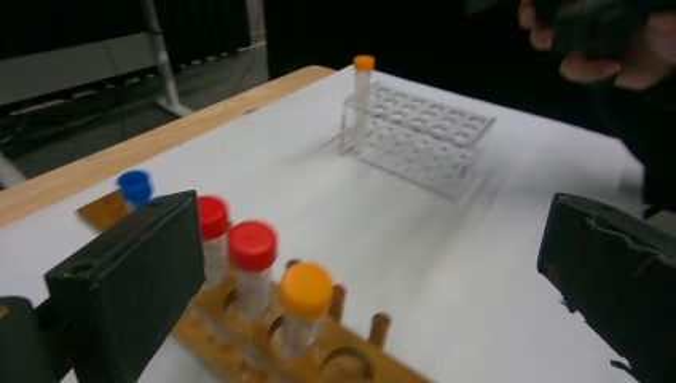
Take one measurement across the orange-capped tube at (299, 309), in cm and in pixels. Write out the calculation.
Physical span ≈ 1.7 cm
Edge pixels: (284, 309), (327, 309)
Span in the image = 327 - 284 = 43 px
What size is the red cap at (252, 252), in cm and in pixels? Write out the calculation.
Physical span ≈ 2.1 cm
Edge pixels: (252, 221), (252, 270)
Span in the image = 270 - 221 = 49 px
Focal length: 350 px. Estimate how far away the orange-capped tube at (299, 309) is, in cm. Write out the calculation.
Distance from the camera = focal length * physical span / span in the image = 350 * 1.7 / 43 = 13.8 cm
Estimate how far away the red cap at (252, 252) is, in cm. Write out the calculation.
Distance from the camera = focal length * physical span / span in the image = 350 * 2.1 / 49 = 15.0 cm
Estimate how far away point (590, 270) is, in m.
0.072
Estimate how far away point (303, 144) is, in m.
0.456
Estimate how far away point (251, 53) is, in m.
2.609
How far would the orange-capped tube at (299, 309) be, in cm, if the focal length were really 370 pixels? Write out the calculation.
Distance from the camera = focal length * physical span / span in the image = 370 * 1.7 / 43 = 14.6 cm
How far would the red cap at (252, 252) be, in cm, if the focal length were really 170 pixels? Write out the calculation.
Distance from the camera = focal length * physical span / span in the image = 170 * 2.1 / 49 = 7.3 cm
